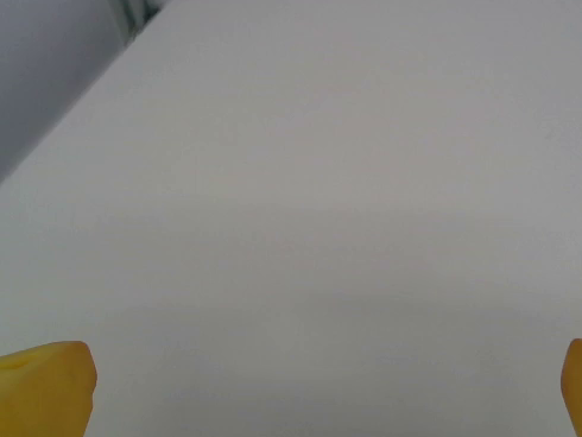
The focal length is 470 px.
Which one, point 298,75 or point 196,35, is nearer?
point 298,75

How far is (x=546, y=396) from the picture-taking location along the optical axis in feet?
0.533

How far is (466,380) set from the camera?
0.170 meters

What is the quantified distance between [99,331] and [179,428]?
0.191 ft

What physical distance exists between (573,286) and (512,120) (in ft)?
0.386

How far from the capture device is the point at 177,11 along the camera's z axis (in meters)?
0.432

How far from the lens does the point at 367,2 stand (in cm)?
40.4

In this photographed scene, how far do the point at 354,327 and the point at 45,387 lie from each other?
127 mm

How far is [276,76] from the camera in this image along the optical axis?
0.331m

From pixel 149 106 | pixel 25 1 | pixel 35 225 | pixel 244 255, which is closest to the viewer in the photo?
pixel 244 255

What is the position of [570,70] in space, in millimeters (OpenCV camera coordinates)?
(188, -99, 299)

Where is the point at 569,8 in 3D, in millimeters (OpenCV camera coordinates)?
(227, -170, 359)

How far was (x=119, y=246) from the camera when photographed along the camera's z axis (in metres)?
0.234

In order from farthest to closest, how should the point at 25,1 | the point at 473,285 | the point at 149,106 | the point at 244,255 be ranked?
the point at 25,1 → the point at 149,106 → the point at 244,255 → the point at 473,285

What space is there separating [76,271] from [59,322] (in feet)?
0.090

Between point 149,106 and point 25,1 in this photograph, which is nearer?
point 149,106

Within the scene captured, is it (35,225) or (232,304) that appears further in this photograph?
(35,225)

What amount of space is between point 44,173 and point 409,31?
0.281 m

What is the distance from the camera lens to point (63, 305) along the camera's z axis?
213 millimetres

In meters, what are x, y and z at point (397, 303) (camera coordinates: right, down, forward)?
(0.044, 0.035, 0.194)

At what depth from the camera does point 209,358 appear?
18.7cm

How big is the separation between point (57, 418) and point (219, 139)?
0.217 metres

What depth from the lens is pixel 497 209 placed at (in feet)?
0.733
